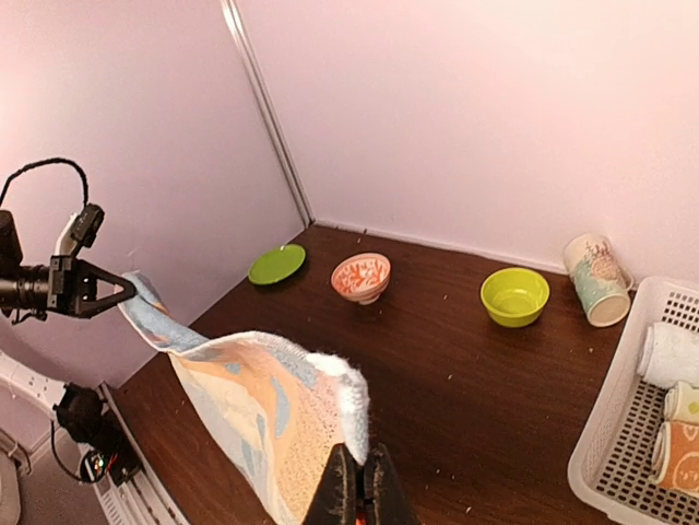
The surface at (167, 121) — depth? 72.4 centimeters
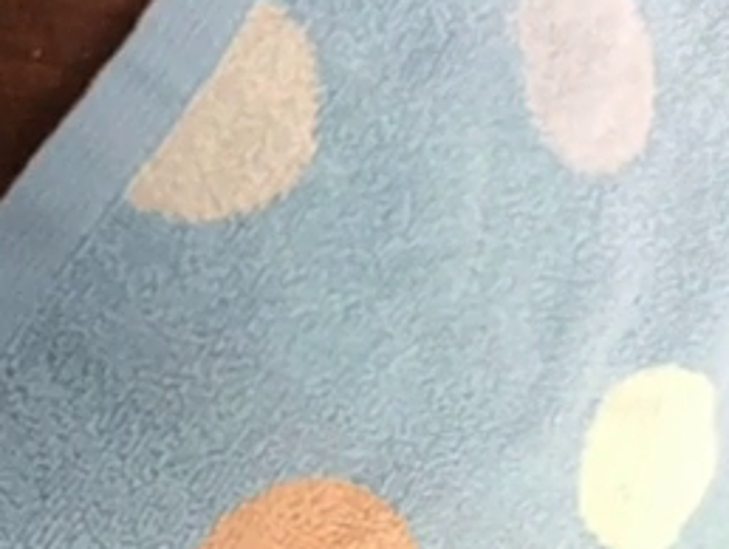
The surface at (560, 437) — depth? 19.8 centimeters
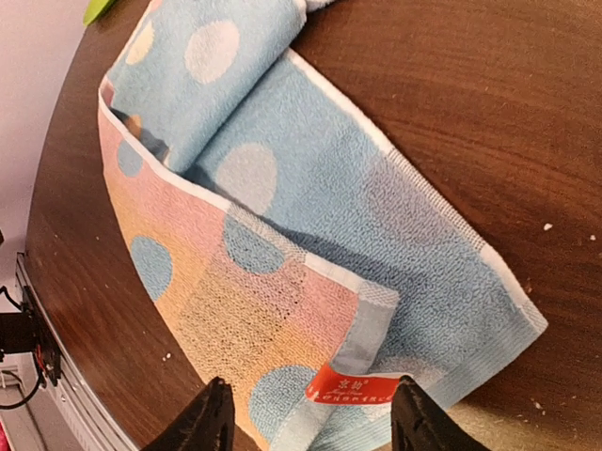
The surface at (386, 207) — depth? 13.6 centimeters
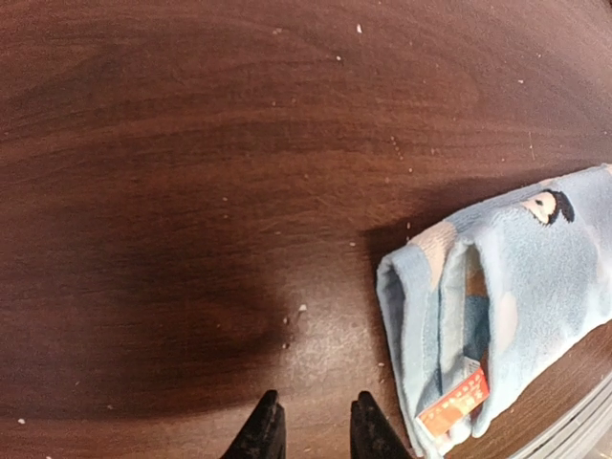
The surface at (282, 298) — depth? 12.2 centimeters
